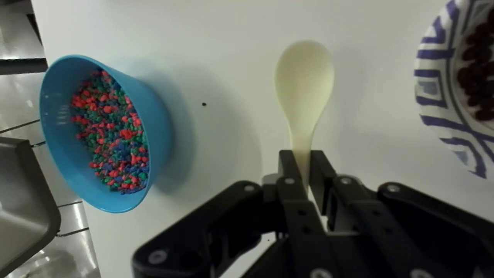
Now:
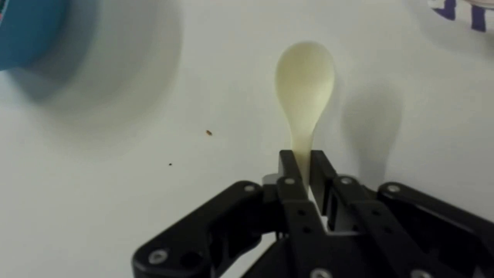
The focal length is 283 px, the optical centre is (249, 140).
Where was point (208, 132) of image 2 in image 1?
hidden
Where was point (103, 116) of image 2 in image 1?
hidden
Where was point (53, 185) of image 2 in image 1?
hidden
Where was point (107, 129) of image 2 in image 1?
hidden
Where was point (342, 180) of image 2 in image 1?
on the gripper
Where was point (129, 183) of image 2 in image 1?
hidden
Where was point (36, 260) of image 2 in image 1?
out of view
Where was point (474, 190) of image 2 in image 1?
out of view
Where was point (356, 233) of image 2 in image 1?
on the gripper
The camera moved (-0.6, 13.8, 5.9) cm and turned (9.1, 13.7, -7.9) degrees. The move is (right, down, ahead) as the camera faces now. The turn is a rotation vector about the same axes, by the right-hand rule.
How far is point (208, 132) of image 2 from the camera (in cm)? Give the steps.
Same point in image 1: hidden, so can't triangulate
Depth ≈ 21.9 cm
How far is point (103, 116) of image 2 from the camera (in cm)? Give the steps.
Same point in image 1: hidden, so can't triangulate
Depth ≈ 24.1 cm
